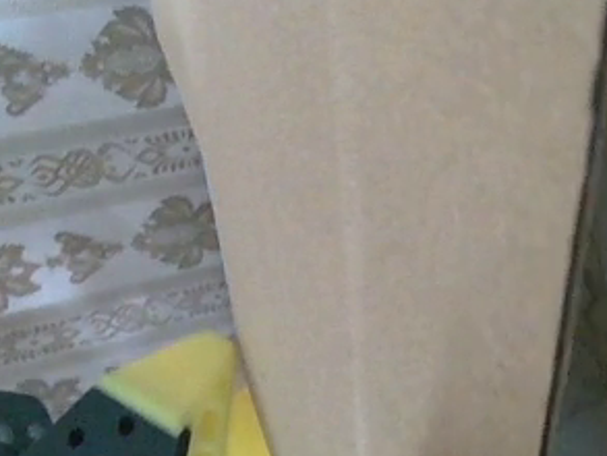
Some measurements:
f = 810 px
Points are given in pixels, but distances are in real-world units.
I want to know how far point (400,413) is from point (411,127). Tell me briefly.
Going straight from point (400,413) to point (411,127) covers 38 millimetres.
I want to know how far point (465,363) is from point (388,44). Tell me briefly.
Going straight from point (465,363) to point (388,44) covers 30 millimetres.
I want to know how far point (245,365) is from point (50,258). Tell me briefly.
Going straight from point (245,365) to point (50,258) covers 364 millimetres.
